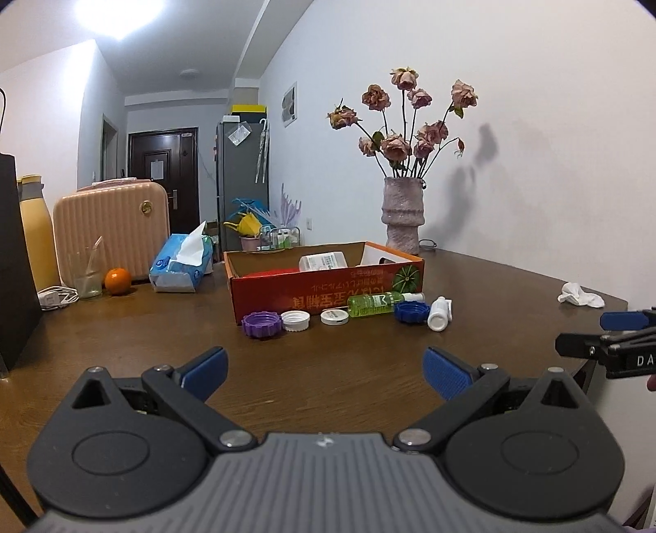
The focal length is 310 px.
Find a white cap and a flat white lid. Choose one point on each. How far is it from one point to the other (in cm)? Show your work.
White cap: pixel (296, 320), depth ~ 41.2 cm
Flat white lid: pixel (335, 316), depth ~ 44.3 cm
Difference across the image ~ 5.4 cm
Depth difference = 44.3 - 41.2 = 3.1 cm
Distance = sqrt(difference across the image**2 + depth difference**2) = sqrt(5.4**2 + 3.1**2) = 6.2 cm
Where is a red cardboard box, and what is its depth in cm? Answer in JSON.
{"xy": [324, 293], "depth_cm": 46.1}
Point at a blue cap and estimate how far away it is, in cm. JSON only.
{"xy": [411, 312], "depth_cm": 42.6}
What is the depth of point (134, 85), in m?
3.050
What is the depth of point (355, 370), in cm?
31.8
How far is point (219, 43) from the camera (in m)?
2.515
